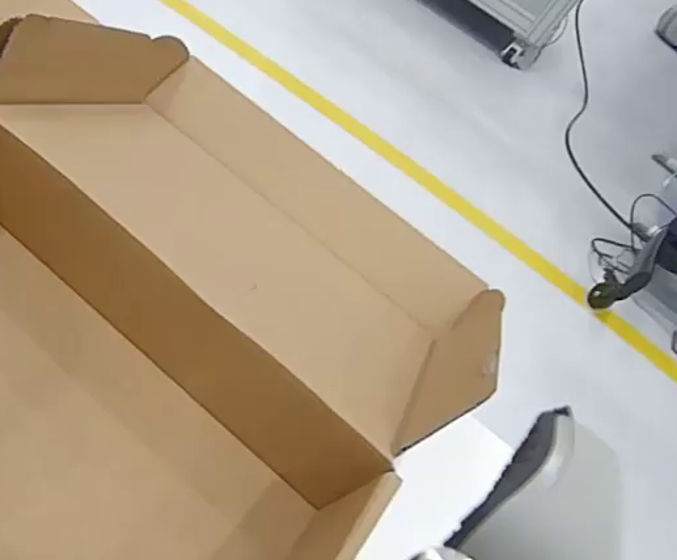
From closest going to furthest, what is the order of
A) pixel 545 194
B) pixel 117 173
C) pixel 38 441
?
1. pixel 38 441
2. pixel 117 173
3. pixel 545 194

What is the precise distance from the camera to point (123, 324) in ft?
1.239

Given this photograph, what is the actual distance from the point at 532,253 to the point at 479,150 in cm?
46.2

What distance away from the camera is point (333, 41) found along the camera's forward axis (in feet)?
8.005

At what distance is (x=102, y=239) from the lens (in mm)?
357

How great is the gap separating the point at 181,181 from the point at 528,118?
2.526m

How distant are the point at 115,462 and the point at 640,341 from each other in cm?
204.0

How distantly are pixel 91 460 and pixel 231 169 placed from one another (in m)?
0.301

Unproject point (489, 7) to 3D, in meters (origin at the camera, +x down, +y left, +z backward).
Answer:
(-1.128, -0.588, -3.110)

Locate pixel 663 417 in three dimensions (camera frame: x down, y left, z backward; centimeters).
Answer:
(37.9, -85.5, -194.8)

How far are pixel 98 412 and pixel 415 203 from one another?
5.554ft

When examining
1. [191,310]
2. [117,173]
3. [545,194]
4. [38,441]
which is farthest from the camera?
[545,194]

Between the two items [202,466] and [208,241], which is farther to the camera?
[208,241]

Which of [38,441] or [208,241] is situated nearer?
[38,441]

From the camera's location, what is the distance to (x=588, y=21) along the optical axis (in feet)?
12.828

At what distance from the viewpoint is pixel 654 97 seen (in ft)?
11.818

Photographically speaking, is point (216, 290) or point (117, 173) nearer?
point (216, 290)

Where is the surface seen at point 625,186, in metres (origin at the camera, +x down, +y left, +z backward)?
(-0.322, -1.009, -2.754)

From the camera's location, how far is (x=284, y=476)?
0.376m

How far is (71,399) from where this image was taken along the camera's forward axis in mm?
334

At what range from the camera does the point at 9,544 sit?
26.5 centimetres

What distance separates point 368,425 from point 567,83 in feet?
10.638

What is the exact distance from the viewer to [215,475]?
0.354 m
